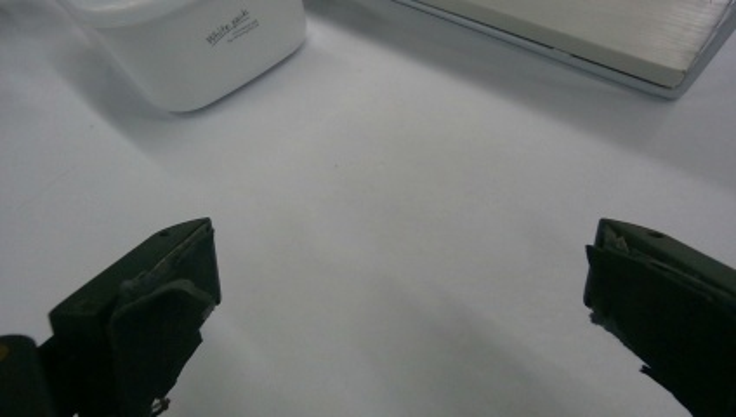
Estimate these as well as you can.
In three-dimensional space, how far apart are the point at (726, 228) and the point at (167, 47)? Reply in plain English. Somewhere around 25.1 centimetres.
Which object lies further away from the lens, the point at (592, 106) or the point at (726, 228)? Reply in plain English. The more distant is the point at (592, 106).
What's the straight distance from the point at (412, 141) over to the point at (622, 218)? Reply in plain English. About 9.7 centimetres, straight-line.
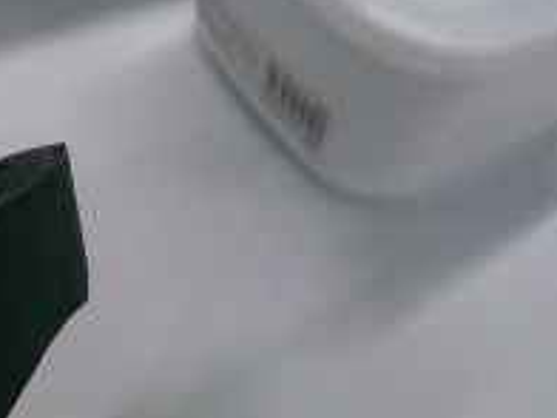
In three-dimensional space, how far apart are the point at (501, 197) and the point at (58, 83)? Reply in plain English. Somewhere around 13.6 centimetres.
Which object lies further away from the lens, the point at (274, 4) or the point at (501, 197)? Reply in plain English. The more distant is the point at (501, 197).
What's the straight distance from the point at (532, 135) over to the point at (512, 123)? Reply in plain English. About 2.2 centimetres, straight-line.
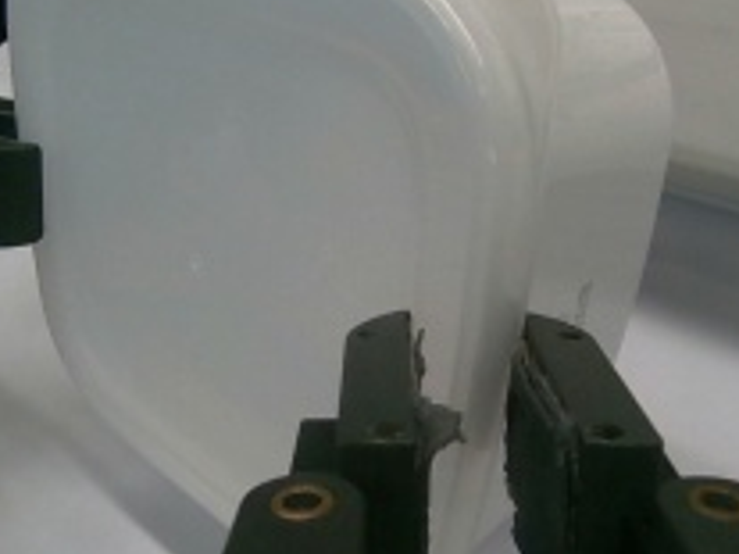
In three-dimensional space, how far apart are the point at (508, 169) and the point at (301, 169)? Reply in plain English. Somewhere around 3.9 centimetres.
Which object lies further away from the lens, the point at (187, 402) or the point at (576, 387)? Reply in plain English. The more distant is the point at (187, 402).
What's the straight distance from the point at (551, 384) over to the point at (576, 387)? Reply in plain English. About 0.3 centimetres, straight-line.
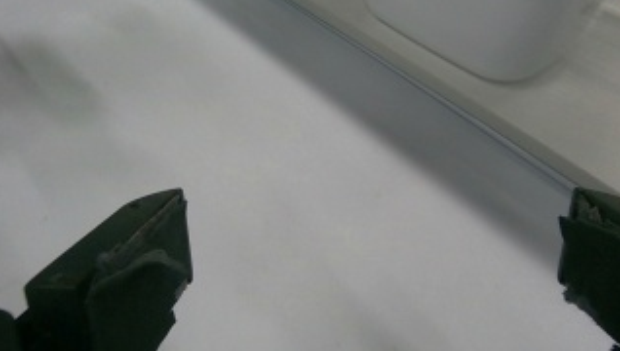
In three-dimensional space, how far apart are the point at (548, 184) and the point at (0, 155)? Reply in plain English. Somewhere around 27.8 centimetres.
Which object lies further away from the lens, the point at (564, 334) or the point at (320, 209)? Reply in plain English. The more distant is the point at (320, 209).
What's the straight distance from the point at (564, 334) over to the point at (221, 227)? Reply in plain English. About 15.1 centimetres, straight-line.
